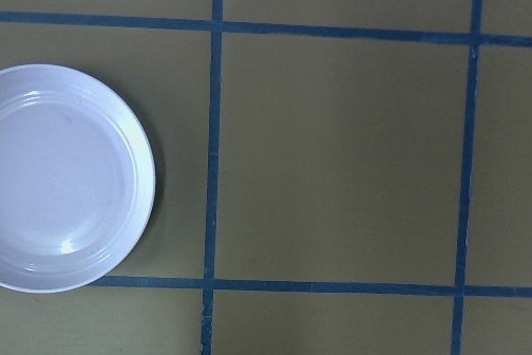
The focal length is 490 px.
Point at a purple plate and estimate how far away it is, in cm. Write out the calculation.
Location: (39, 176)
Opposite edges: (40, 64), (40, 293)
Apparent size = 293 - 64 = 229 px
Real size ≈ 20.1 cm
Depth = focal length * real size / apparent size = 490 * 20.1 / 229 = 43.0 cm
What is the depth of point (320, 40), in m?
0.457
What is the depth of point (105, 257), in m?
0.444
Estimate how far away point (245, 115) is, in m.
0.457
